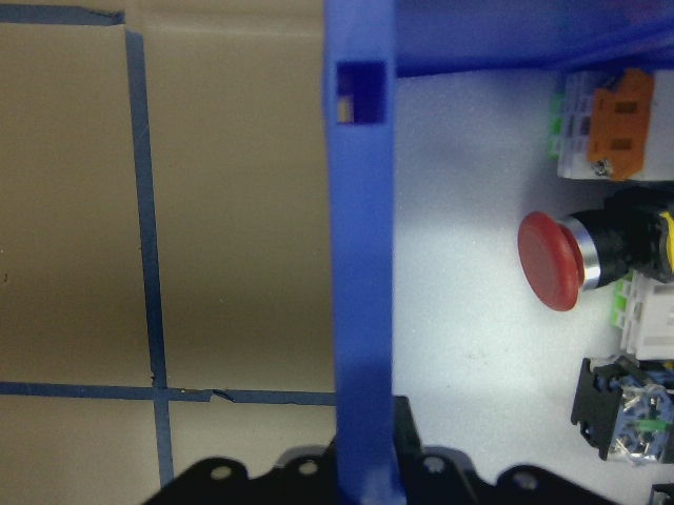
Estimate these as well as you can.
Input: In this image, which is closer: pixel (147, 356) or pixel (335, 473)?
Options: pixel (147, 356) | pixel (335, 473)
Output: pixel (335, 473)
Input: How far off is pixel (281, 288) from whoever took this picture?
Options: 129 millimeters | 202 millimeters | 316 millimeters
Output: 316 millimeters
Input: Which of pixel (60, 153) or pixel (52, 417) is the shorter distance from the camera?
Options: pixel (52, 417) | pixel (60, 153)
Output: pixel (60, 153)
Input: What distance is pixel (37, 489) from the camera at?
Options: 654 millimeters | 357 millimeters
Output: 357 millimeters
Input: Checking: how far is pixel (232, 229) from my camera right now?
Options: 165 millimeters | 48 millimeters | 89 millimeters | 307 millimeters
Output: 307 millimeters
